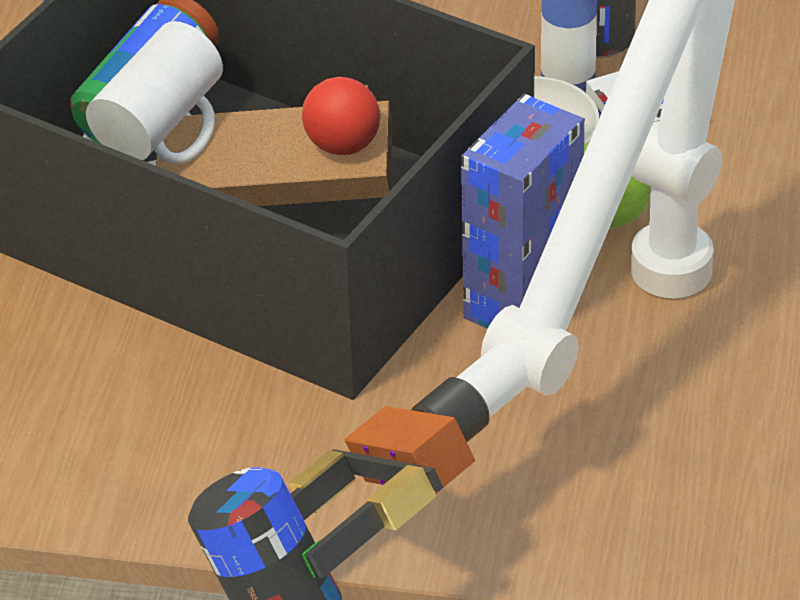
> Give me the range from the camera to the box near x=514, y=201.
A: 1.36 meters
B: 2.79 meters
B: 2.79 meters
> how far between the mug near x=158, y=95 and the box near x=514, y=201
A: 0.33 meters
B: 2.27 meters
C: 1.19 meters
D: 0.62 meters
A: 0.33 meters
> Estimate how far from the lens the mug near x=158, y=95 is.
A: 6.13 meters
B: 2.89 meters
B: 2.89 meters
